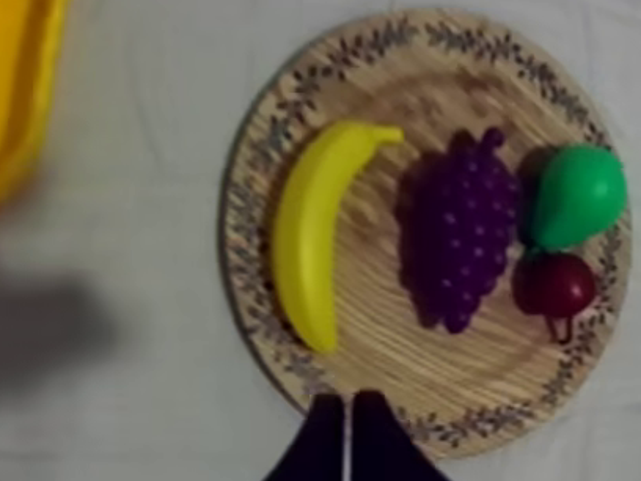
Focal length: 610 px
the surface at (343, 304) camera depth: 40.2 cm.
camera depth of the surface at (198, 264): 38.0 cm.
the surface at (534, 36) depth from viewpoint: 45.8 cm.
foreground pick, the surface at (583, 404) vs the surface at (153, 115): The surface at (153, 115).
